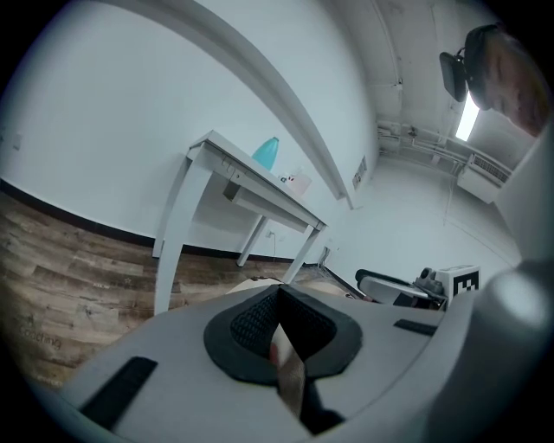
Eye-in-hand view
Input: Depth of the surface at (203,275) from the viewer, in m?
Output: 0.84
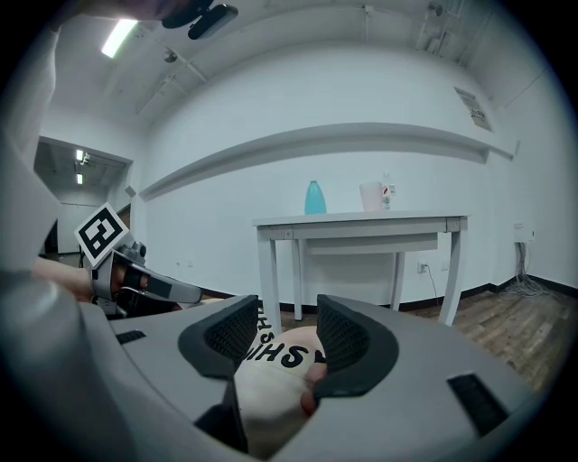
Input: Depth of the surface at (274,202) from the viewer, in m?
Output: 1.13
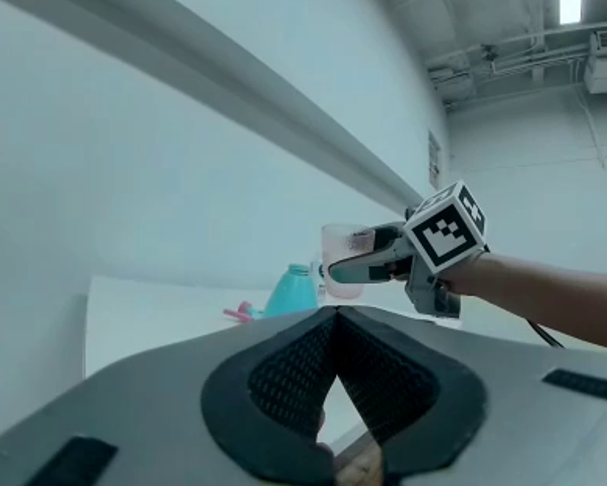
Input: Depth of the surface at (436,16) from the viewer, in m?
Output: 1.27
